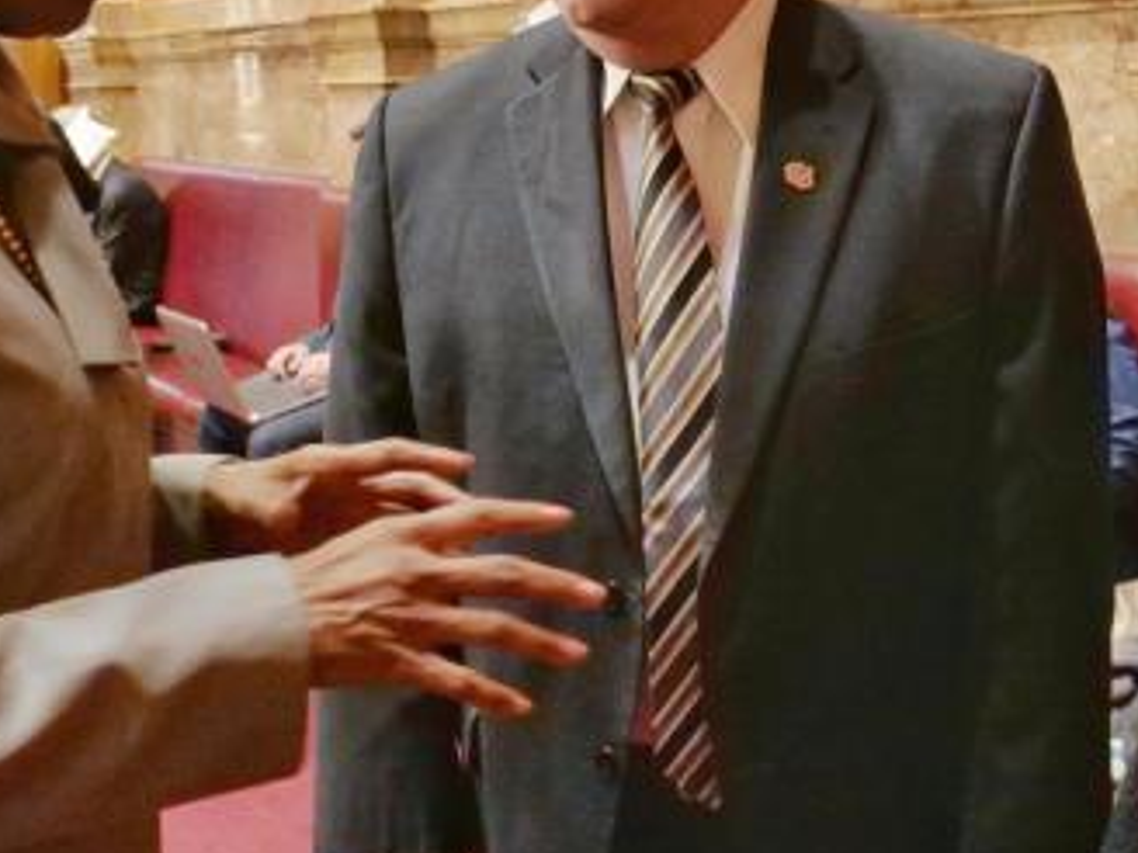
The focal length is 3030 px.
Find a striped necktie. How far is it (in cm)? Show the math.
Position in the image: (671, 431)
Endpoints: (664, 71), (685, 799)
Span in pixels = √((685 − 664)² + (799 − 71)²) = 728 px
Actual span ≈ 48.3 cm
Depth = focal length × actual span / span in pixels = 3030 × 48.3 / 728 = 201.0 cm
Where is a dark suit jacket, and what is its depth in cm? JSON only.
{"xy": [817, 504], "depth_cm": 197.1}
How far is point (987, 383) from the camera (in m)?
2.011
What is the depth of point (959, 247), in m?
1.998
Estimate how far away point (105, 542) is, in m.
1.699
